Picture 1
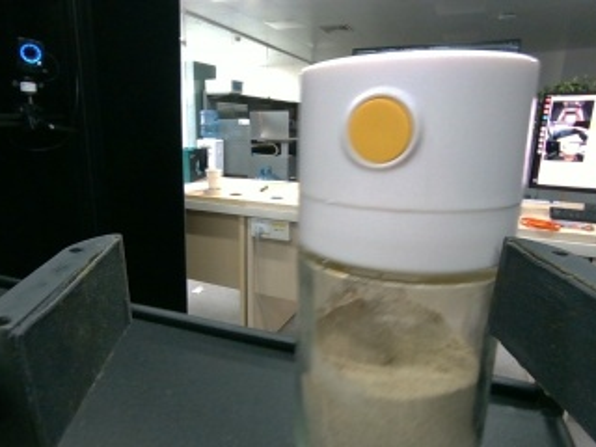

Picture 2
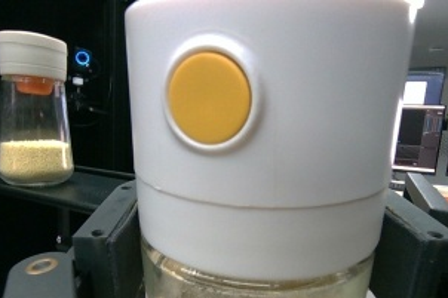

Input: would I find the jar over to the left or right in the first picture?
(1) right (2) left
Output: (1) right
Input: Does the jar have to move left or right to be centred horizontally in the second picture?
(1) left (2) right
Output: (2) right
